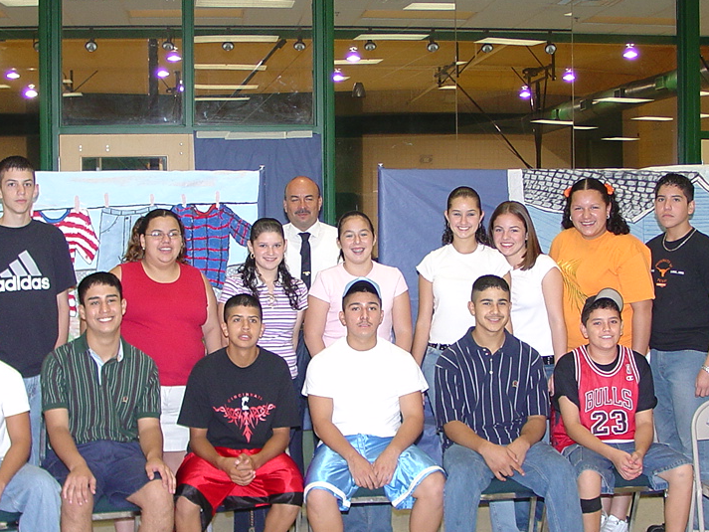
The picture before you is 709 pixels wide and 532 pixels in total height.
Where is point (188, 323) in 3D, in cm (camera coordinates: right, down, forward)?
(-73, 25, 401)

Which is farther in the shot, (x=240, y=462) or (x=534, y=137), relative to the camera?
(x=534, y=137)

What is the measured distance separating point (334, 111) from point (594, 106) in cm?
202

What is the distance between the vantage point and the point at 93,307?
3.58 metres

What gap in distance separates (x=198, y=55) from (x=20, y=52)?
129cm

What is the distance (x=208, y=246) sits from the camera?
4896 mm

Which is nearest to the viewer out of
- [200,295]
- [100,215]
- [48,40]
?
[200,295]

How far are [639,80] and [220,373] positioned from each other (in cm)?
472

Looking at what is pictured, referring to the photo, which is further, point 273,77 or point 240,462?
point 273,77

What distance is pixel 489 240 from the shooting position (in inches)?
172

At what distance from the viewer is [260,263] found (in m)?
4.19

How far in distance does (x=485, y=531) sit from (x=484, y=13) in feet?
12.9

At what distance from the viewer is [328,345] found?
4.07 metres

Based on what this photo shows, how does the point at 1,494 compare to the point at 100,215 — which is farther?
the point at 100,215

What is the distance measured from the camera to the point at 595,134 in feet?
22.7

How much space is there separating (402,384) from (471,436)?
352 mm

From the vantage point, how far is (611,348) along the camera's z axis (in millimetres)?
3800

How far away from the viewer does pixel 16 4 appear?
6529mm

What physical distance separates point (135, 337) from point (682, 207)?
2557 mm

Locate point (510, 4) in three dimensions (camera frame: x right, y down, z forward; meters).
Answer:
(1.18, -1.98, 6.90)

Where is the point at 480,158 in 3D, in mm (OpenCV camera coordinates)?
(928, -790, 6705)

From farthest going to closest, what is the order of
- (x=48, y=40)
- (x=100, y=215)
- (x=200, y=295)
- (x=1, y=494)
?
1. (x=48, y=40)
2. (x=100, y=215)
3. (x=200, y=295)
4. (x=1, y=494)

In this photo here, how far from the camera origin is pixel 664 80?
709cm
